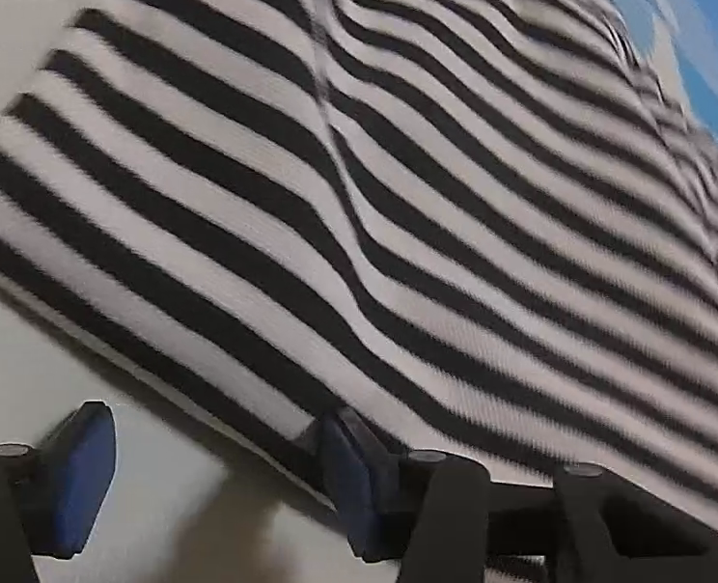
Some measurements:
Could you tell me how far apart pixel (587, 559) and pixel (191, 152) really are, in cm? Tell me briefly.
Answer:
That's roughly 12.4 cm.
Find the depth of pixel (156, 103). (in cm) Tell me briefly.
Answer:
Pixel (156, 103) sits about 16.2 cm away.
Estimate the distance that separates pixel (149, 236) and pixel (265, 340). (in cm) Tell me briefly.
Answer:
The distance is about 3.5 cm.
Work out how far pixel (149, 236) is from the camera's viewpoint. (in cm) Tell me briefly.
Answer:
It's roughly 15.5 cm from the lens.
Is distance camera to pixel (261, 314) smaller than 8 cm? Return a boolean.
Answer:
false
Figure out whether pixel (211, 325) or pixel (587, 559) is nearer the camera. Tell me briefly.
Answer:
Closer: pixel (587, 559)
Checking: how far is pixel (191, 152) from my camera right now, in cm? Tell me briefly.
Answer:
Close to 16.1 cm.
